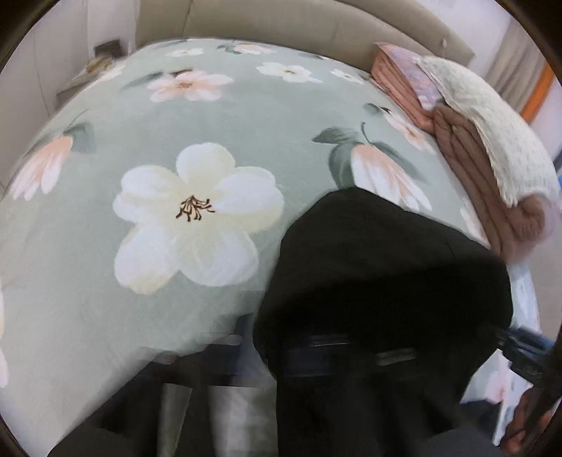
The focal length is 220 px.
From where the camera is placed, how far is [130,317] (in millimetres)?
148

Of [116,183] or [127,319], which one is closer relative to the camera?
[127,319]

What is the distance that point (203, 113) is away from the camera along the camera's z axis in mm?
304

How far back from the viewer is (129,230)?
0.602 ft

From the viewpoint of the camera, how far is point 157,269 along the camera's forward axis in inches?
6.89

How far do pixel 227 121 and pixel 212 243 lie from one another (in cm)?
21.9

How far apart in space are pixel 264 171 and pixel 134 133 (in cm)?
21.7

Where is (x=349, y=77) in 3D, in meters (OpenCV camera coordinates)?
(0.296, -0.659, 0.656)

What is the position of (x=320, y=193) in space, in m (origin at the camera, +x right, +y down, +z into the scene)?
(0.056, -0.060, 0.268)

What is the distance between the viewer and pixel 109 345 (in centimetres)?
12.9

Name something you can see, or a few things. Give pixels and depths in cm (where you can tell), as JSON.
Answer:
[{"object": "floral bedspread", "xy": [218, 116], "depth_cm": 30.6}, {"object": "beige headboard", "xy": [281, 31]}, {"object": "cream pillow", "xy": [492, 158]}, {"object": "nightstand", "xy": [102, 52]}]

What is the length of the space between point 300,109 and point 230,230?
319mm

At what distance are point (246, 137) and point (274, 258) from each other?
0.632ft

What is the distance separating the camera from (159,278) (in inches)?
6.75

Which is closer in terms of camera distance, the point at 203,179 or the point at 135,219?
the point at 135,219

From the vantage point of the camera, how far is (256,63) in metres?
0.502

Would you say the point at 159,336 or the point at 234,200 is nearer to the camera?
the point at 159,336

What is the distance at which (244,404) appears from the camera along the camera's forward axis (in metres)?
0.138
